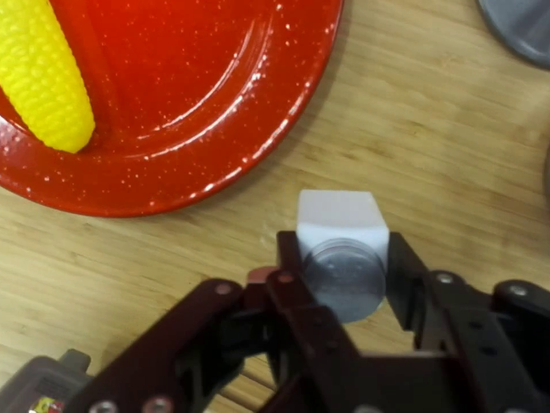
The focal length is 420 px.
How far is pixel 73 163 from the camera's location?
0.249m

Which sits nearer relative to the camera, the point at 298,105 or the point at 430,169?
the point at 298,105

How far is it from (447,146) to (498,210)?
2.03 inches

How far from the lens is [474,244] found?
0.870 ft

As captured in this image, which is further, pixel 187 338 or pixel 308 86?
pixel 308 86

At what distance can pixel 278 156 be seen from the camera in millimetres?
258

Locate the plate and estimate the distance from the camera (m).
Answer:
[215,115], 0.243 m

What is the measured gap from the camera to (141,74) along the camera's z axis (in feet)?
0.804

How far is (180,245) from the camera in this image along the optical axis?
0.926ft

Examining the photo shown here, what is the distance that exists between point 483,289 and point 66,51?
28.5 centimetres

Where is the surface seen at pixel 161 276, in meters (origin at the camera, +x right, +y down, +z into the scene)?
(-0.079, 0.048, 0.290)

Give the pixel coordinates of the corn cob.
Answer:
(29, 74)

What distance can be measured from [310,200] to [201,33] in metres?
0.121

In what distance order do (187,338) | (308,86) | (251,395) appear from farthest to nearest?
(251,395) → (308,86) → (187,338)

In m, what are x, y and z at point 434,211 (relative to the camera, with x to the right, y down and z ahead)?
(0.098, 0.003, 0.261)

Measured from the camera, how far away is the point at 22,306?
12.01 inches

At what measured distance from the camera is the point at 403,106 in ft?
0.797

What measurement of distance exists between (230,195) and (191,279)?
68mm

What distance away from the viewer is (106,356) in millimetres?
313
